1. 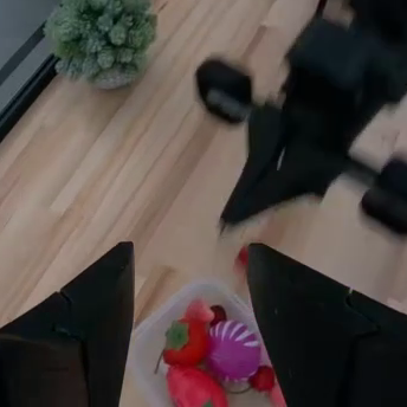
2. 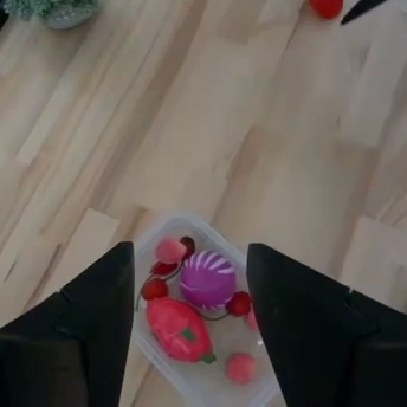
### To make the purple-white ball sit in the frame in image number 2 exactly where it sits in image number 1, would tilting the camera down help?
no

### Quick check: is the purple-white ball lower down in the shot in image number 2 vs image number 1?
no

